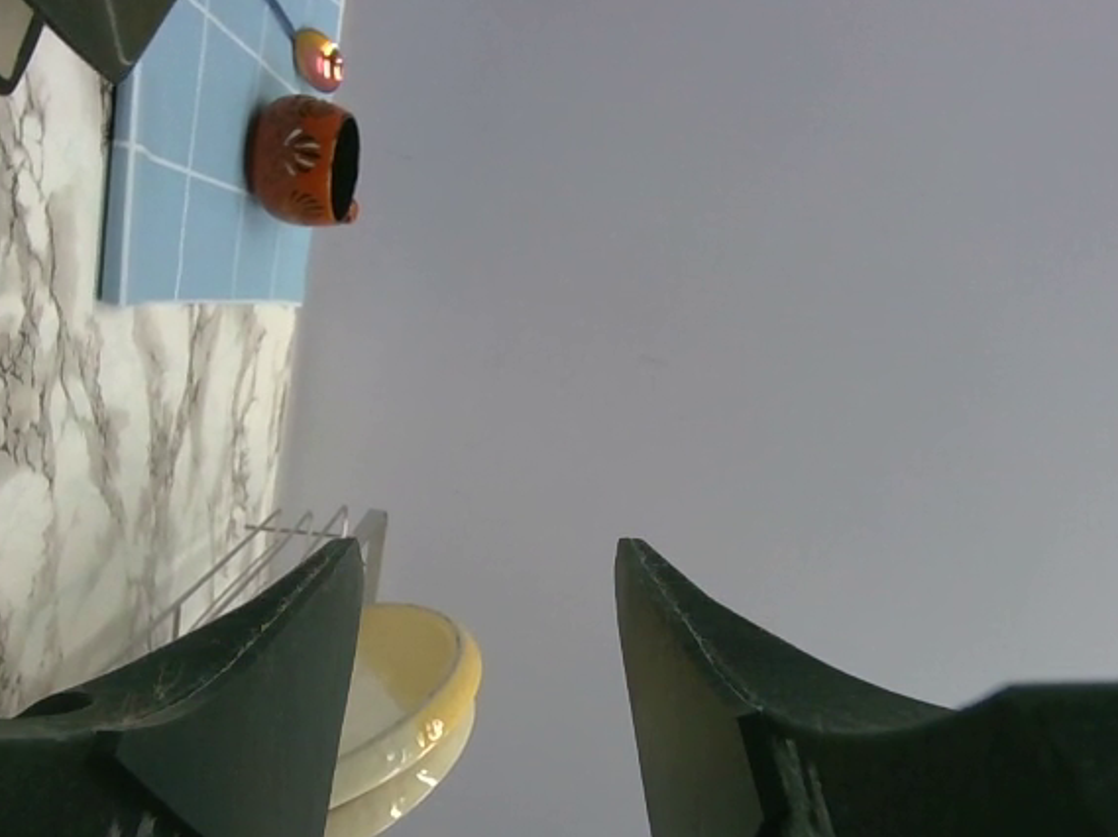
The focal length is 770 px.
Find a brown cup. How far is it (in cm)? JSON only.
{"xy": [305, 142], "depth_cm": 47.9}
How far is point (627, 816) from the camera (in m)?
0.762
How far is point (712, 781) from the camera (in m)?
0.076
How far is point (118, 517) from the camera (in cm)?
41.6
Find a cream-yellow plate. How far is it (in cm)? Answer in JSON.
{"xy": [419, 663], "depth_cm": 40.4}
